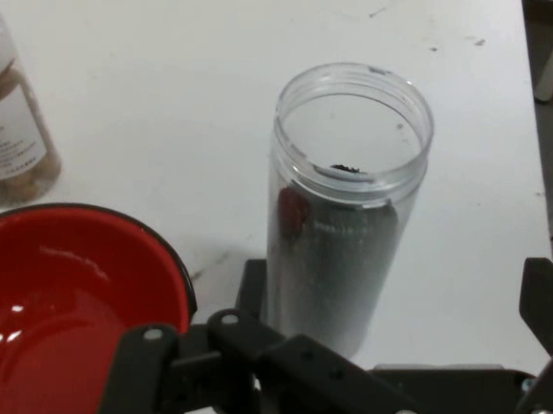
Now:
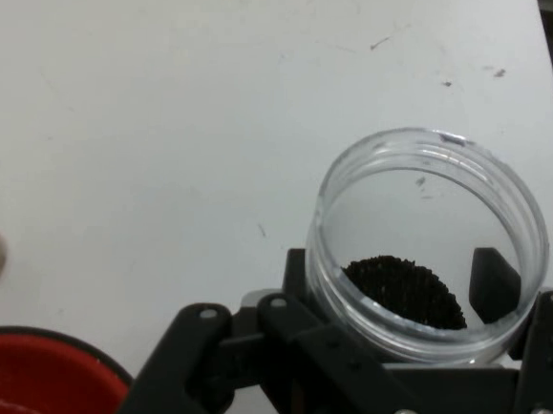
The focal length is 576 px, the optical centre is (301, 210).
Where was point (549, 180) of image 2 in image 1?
[511, 131]
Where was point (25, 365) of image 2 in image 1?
[85, 234]
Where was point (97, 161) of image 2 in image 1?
[134, 98]
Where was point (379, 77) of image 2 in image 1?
[375, 41]
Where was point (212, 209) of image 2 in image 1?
[228, 140]
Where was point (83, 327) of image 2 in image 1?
hidden
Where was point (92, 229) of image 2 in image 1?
[129, 150]
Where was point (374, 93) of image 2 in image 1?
[370, 54]
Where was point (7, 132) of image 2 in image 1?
[58, 70]
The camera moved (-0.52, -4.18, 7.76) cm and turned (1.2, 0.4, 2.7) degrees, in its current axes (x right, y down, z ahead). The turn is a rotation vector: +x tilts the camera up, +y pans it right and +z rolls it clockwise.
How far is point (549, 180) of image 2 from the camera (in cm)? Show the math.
Same point in image 1: (511, 131)
Lens distortion: small
With the camera's turn undone = (511, 131) rotated by (-1.2, -0.4, -2.7) degrees = (502, 134)
Disparity in x = 502 - 549 = -47 px
Pixels from centre = 502 - 301 = 201 px
Depth = (focal length × move right - pixels from centre × move ahead) / disparity = (576 × (-0.52) - 201 × 7.76) / (-47) = (-299.52 - 1559.76) / (-47) = -1859.28 / (-47) = 39.6 cm
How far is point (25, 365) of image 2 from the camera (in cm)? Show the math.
Same point in image 1: (85, 234)
Lens distortion: small
With the camera's turn undone = (85, 234) rotated by (-1.2, -0.4, -2.7) degrees = (82, 256)
Disparity in y = 256 - 365 = -109 px
Pixels from centre = 256 - 210 = 46 px
Depth = (focal length × move down - pixels from centre × move ahead) / disparity = (576 × (-4.18) - 46 × 7.76) / (-109) = (-2407.68 - 356.96) / (-109) = -2764.64 / (-109) = 25.4 cm
